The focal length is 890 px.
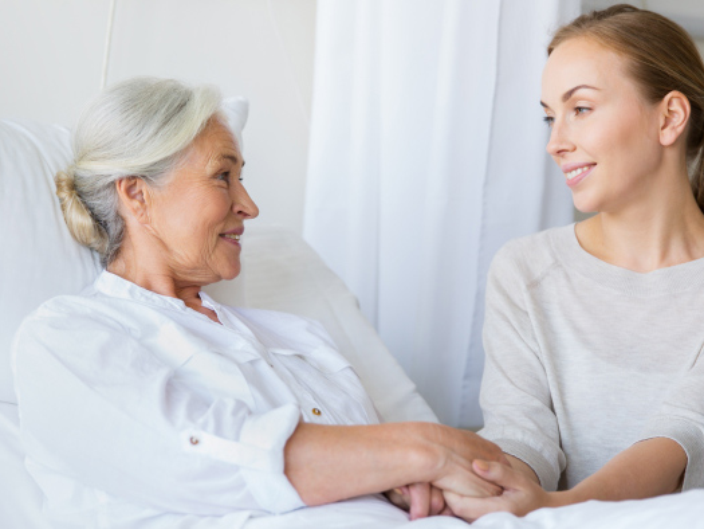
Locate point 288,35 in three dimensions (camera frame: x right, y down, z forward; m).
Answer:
(-0.15, -0.55, 2.14)

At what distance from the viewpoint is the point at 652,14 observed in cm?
145

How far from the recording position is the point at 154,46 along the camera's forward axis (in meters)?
2.01

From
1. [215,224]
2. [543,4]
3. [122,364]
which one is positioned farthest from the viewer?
[543,4]

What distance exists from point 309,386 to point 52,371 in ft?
1.28

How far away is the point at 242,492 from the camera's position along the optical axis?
41.5 inches

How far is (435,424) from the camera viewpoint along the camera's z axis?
3.68ft

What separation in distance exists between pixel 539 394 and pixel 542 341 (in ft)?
0.27

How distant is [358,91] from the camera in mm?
1952

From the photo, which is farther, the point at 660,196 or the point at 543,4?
the point at 543,4

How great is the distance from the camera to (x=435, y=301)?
194 cm

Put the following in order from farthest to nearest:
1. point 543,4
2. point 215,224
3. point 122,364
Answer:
point 543,4
point 215,224
point 122,364

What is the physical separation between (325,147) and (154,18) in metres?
0.48

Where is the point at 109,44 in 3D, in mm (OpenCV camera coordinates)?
(-516, -466, 1907)

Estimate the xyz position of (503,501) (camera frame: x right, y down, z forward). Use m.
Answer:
(0.19, 0.29, 1.10)

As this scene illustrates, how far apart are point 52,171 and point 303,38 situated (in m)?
0.87

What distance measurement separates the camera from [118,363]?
3.52ft

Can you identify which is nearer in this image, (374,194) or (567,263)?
(567,263)

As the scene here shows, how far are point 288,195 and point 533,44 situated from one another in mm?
691

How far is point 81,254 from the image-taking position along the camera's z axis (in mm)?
1421

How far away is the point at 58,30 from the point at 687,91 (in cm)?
127

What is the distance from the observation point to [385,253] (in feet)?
6.56

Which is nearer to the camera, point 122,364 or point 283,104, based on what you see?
point 122,364
